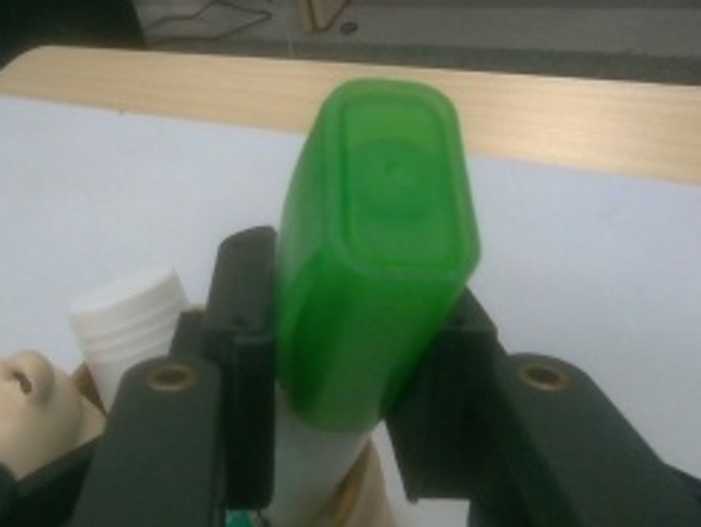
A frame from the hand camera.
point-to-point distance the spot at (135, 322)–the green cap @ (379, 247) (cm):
7.5
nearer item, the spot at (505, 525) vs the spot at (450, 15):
spot at (505, 525)
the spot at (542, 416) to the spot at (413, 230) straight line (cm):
2.4
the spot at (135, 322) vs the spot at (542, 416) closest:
spot at (542, 416)
